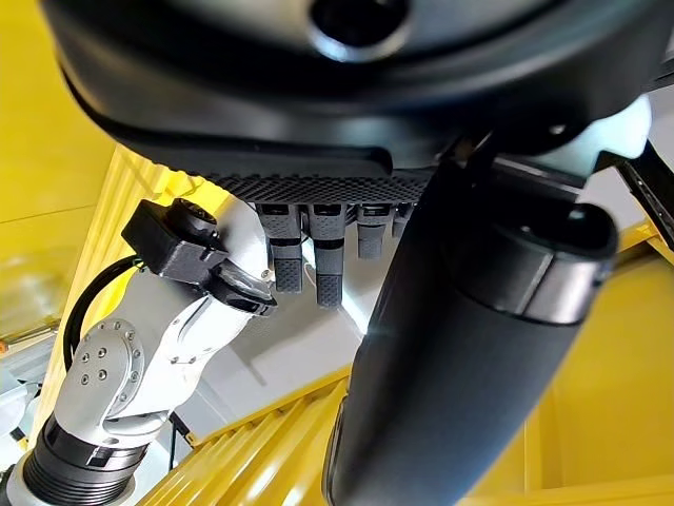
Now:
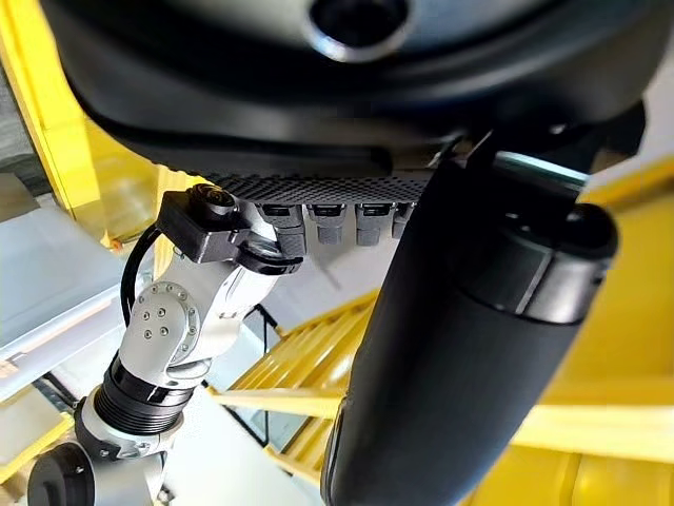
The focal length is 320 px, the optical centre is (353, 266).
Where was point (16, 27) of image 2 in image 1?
out of view
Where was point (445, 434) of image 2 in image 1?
on the gripper
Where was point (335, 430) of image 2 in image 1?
on the gripper
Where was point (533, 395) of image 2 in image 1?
on the gripper
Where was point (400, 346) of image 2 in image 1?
on the gripper
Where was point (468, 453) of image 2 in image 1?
on the gripper
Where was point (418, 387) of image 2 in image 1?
on the gripper
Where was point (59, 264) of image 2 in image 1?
out of view
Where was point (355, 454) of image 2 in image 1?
on the gripper
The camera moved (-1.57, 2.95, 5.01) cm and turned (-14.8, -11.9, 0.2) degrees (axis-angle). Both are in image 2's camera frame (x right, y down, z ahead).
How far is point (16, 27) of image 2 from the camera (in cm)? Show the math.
In image 1: out of view, so can't triangulate
Estimated depth ≈ 44.6 cm
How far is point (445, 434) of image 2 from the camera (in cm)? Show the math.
In image 1: it moves with the camera, so can't triangulate
Estimated depth ≈ 6.3 cm
